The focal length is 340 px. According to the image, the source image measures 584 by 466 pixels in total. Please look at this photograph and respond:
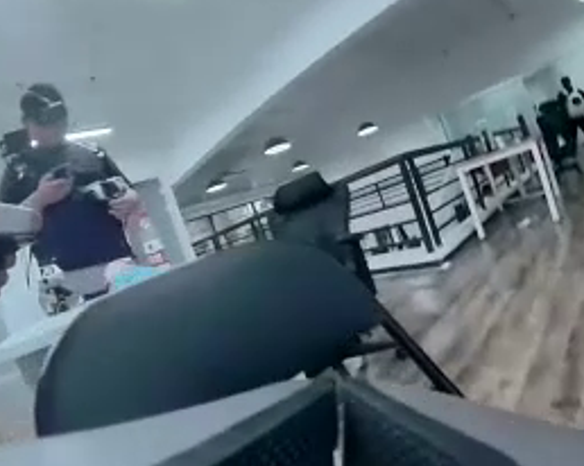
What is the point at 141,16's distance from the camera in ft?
11.717

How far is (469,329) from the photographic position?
4.923 ft

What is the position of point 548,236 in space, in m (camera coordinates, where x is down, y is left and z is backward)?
(0.047, -1.950, -2.172)

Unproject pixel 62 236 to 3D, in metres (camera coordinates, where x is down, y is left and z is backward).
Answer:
(0.022, 0.951, -1.299)

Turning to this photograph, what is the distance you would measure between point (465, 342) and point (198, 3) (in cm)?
442.9

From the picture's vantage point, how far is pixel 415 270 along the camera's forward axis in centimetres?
290.4

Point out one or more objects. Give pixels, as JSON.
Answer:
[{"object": "backrest", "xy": [207, 322]}]

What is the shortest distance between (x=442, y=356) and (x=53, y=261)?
1697 millimetres

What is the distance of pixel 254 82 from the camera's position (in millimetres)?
3853

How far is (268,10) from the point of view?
3313 mm

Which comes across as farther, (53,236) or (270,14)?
(270,14)

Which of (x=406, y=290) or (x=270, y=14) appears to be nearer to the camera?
(x=406, y=290)

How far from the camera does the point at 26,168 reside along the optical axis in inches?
49.14

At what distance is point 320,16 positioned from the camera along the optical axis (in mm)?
2896

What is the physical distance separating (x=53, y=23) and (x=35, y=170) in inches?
128.27

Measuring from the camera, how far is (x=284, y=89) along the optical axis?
11.829 ft

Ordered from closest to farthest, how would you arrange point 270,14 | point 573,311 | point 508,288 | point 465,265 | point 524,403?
1. point 524,403
2. point 573,311
3. point 508,288
4. point 465,265
5. point 270,14

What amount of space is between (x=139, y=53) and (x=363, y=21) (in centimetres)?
329.1
